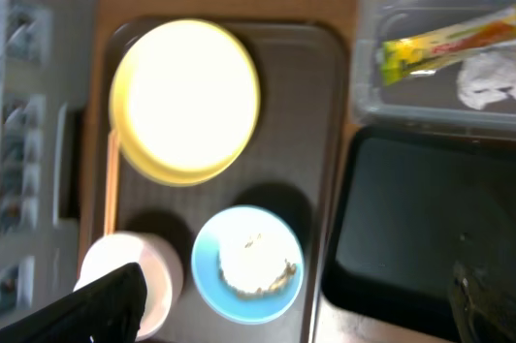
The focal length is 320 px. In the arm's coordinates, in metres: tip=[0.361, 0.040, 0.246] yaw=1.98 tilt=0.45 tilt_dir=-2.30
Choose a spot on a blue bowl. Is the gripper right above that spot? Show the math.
Blue bowl: pixel (241, 219)
Spot straight below the gripper: (339, 200)
Gap right in the image ≈ -0.108 m
Gap up in the image ≈ -0.023 m
Image right, in the arm's axes = (cos(yaw), sin(yaw)) = (cos(1.98), sin(1.98)) = (-0.398, 0.917)
Image up, in the arm's axes = (-sin(yaw), cos(yaw)) = (-0.917, -0.398)
Move = gap right · image right + gap up · image up = -0.108 · (-0.398, 0.917) + (-0.023) · (-0.917, -0.398) = (0.064, -0.090) m
Goal = tip + move = (0.361, 0.040) + (0.064, -0.090) = (0.425, -0.050) m
Length of the move = √(0.064² + (-0.090)²) = 0.110 m
Lined up (within 0.02 m)? 0.110 ≥ 0.02, so no
